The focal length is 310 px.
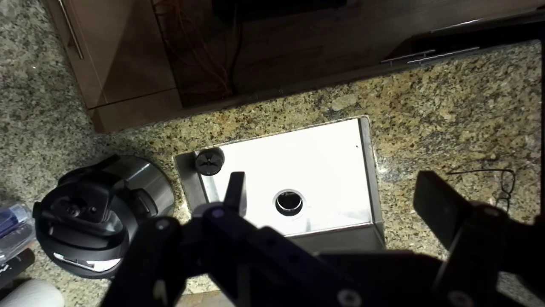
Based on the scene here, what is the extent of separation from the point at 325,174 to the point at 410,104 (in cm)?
34.5

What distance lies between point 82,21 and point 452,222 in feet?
3.514

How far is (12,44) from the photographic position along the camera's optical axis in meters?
0.771

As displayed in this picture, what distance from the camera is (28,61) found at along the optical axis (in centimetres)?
78.0

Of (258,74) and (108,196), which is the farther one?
(258,74)

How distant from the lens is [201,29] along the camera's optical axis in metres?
1.496

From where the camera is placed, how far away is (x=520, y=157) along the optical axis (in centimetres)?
76.9

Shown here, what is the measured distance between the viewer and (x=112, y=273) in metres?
0.663

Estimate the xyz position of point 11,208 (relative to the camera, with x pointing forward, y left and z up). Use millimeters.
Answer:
(851, 716, -148)

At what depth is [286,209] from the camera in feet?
3.396

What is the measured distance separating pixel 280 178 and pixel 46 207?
0.613 metres

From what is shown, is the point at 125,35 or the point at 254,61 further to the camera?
the point at 254,61

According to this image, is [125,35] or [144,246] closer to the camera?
[144,246]

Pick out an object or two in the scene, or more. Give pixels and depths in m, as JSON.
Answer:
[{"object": "sink", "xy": [332, 170], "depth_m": 0.984}, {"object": "counter", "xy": [430, 124], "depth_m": 0.760}]

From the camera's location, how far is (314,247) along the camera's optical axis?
3.146 feet

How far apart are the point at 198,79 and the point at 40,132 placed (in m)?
0.831

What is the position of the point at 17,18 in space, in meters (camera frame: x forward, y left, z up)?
(0.752, 0.618, 0.326)

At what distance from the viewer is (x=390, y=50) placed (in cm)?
146.9
